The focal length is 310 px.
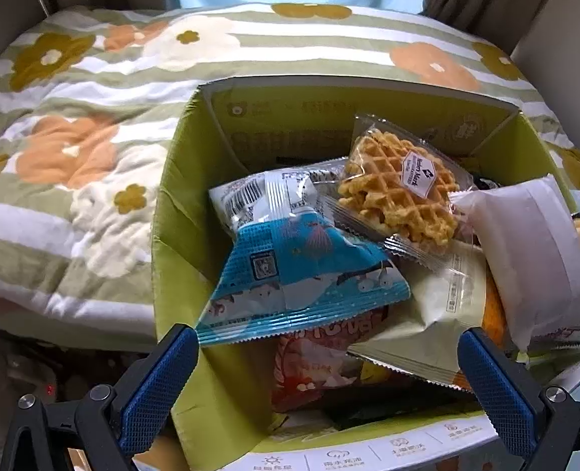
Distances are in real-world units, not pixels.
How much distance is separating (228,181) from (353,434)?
22.8cm

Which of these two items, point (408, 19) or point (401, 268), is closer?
point (401, 268)

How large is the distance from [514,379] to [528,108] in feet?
3.647

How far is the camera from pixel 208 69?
0.695 m

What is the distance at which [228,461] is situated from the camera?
130mm

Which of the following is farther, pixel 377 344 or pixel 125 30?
pixel 125 30

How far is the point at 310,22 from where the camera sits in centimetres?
83.2

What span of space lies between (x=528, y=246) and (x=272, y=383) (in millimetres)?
200

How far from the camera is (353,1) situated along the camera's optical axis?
3.361 ft

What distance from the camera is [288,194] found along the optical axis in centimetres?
17.0

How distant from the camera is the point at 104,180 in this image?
1.767 feet

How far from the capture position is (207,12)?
2.729 ft

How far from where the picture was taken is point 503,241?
0.471 feet

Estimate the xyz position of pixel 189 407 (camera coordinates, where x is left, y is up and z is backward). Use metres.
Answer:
(0.052, -0.083, -0.130)

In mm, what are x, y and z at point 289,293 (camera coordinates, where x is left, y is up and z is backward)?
(0, -31, -161)

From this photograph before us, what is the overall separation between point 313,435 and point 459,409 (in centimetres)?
10.5

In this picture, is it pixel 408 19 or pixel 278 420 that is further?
pixel 408 19
